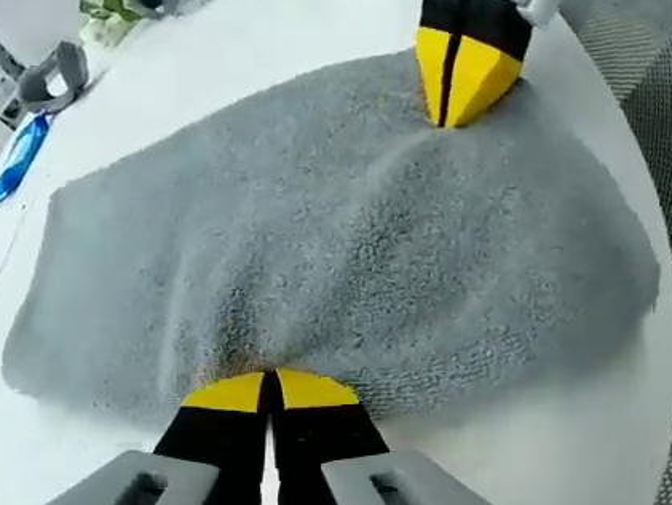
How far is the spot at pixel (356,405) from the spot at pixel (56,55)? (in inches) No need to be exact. About 25 in.
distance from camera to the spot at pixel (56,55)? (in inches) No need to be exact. 13 in.
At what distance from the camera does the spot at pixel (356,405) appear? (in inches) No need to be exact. About 3 in.
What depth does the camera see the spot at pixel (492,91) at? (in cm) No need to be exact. 12 cm from the camera.
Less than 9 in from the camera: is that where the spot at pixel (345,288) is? yes
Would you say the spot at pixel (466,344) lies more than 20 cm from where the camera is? no
